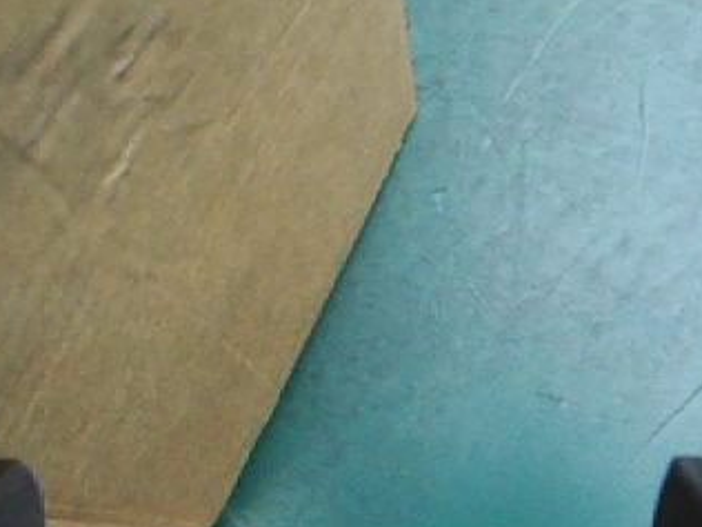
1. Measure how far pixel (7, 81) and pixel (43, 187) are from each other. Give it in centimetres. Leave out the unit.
1.6
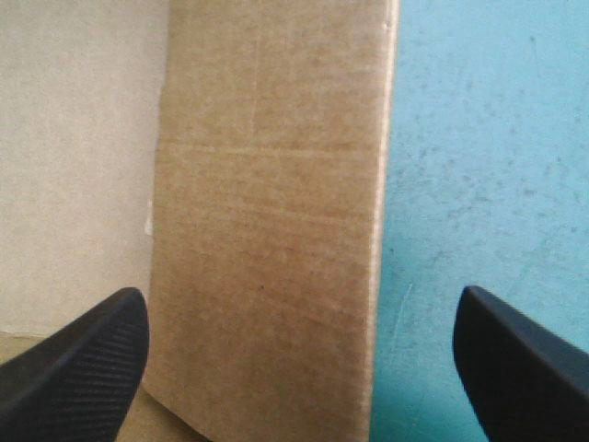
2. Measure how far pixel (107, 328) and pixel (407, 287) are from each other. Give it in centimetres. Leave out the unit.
15.1
